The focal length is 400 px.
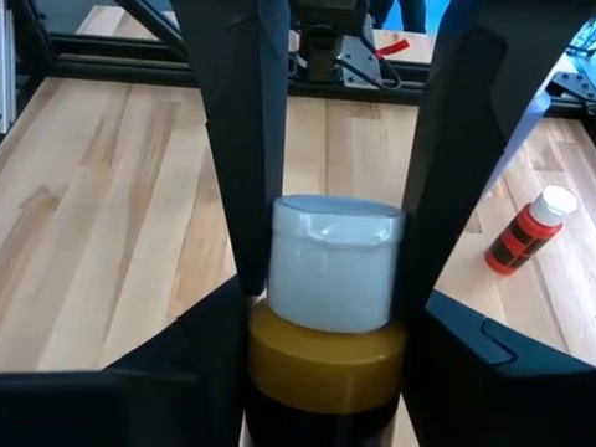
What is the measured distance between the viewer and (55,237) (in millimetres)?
384

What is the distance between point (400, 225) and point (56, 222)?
409mm

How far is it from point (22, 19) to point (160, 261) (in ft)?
1.13

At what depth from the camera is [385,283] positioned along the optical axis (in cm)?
7.4

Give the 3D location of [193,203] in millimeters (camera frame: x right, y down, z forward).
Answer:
(-110, -22, 421)

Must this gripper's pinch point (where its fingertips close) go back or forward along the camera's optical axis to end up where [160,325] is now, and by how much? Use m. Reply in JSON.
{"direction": "forward", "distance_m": 0.234}

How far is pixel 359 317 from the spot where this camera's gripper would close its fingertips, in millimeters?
38

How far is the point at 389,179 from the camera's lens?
1.520ft

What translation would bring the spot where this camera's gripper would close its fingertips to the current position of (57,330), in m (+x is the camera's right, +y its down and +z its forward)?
(-0.210, 0.073, 0.224)

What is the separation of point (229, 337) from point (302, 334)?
1.3 centimetres

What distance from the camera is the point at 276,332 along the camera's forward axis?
0.07m

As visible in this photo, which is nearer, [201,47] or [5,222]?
[201,47]

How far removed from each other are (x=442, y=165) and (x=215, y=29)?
4.6 cm

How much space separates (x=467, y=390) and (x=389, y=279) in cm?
2.2

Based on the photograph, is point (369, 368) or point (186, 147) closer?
point (369, 368)

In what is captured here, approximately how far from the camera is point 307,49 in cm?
49.6

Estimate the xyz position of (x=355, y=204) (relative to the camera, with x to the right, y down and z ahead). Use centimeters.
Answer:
(1.1, -0.4, 8.0)

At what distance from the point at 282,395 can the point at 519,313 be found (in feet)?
1.22

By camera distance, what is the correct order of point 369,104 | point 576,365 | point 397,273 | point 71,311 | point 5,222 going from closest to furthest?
point 576,365
point 397,273
point 71,311
point 5,222
point 369,104

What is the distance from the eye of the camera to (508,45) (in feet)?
0.21

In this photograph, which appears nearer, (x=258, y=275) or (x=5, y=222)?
(x=258, y=275)

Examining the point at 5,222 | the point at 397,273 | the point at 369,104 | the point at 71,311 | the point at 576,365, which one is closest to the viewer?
the point at 576,365

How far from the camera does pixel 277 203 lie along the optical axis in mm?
79

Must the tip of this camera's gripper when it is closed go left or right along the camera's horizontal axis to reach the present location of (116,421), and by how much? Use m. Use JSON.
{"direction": "left", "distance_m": 0.024}

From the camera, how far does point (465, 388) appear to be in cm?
6.6

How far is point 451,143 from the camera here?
0.229 ft

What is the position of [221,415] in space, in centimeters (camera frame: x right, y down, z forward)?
(-1.3, 3.3, 7.0)
